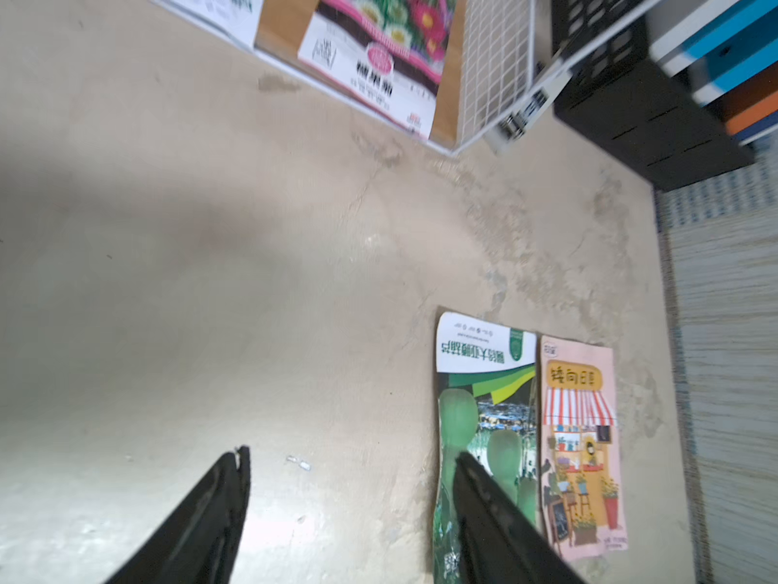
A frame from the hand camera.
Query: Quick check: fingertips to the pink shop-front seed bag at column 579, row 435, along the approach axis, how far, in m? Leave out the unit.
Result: 0.146
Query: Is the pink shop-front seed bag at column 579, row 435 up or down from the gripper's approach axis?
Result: down
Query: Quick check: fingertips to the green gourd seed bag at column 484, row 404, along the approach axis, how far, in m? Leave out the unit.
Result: 0.126
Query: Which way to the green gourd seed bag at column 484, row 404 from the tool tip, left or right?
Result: right
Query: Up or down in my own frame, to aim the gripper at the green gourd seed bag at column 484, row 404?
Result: down
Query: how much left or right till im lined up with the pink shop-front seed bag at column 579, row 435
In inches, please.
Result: 8.4 to the right
